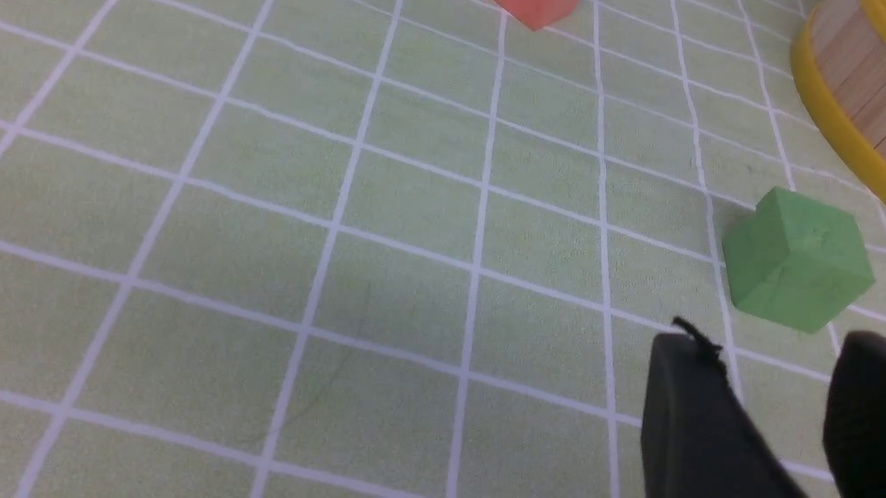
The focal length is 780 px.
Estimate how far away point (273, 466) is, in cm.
19.3
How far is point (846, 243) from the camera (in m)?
0.283
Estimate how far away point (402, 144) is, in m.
0.284
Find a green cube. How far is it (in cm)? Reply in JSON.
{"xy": [799, 260], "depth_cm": 27.3}
